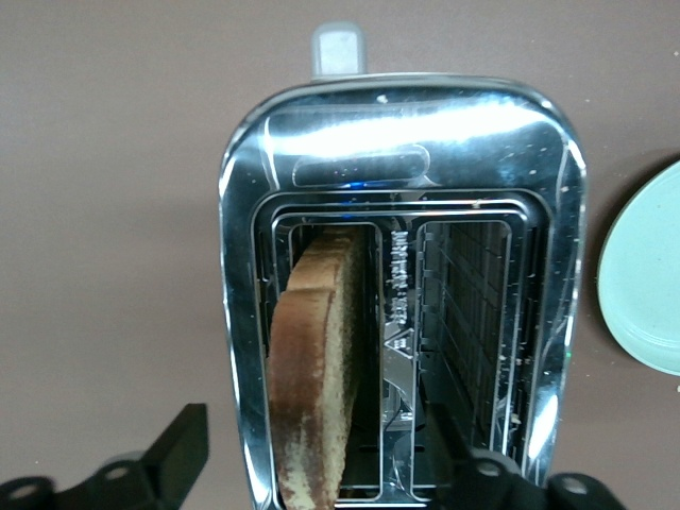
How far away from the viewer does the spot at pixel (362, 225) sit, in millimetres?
175

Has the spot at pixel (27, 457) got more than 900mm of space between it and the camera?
Nope.

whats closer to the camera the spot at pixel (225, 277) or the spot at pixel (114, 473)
spot at pixel (114, 473)

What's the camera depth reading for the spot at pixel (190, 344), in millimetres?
383

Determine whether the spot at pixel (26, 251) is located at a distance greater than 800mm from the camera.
Nope.

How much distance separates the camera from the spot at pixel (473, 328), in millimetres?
221

